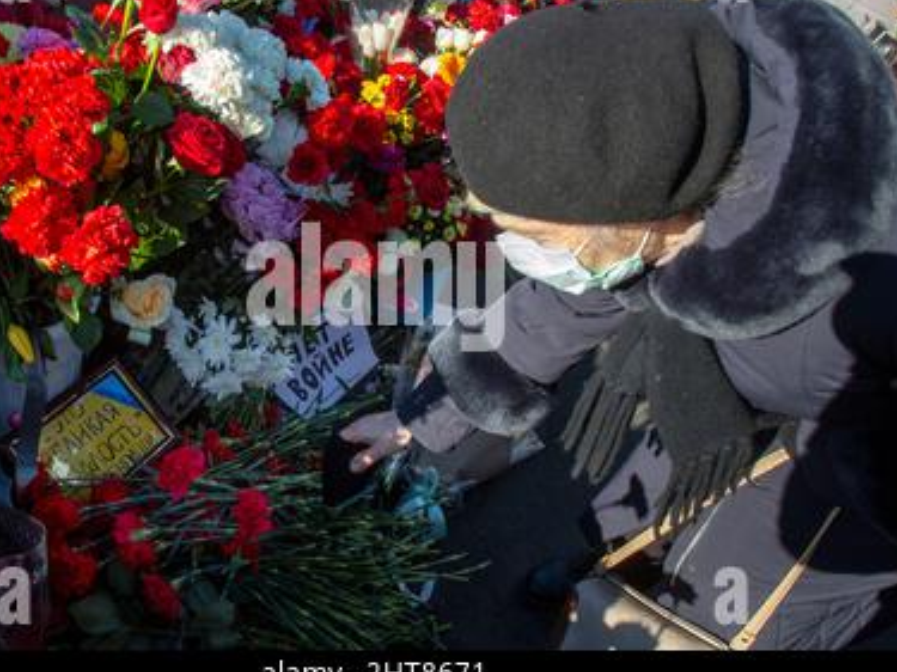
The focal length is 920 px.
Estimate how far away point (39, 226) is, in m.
1.402
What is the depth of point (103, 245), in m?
1.438
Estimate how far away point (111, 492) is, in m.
1.736
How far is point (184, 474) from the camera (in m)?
1.647
